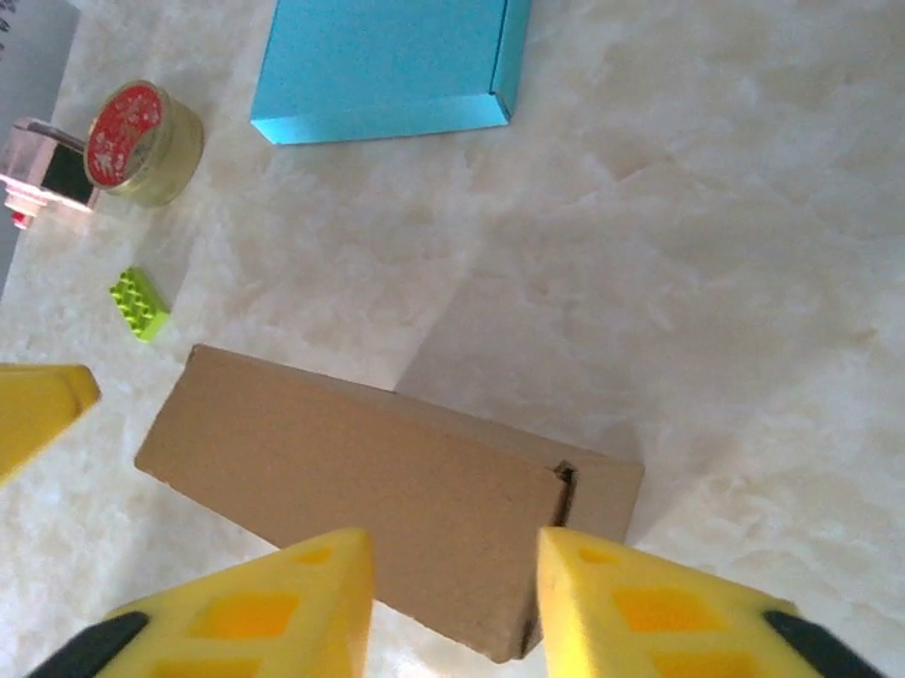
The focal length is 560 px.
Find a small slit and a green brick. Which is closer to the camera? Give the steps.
Small slit: pixel (566, 488), depth: about 14.0 cm
Green brick: pixel (139, 302), depth: about 44.5 cm
Depths: 14.0 < 44.5
Answer: small slit
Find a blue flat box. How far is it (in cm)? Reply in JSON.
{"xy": [389, 64], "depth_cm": 35.9}
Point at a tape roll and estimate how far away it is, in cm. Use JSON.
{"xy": [139, 134], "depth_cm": 44.8}
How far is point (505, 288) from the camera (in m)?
0.33
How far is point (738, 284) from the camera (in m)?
0.27
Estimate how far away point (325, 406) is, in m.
0.18
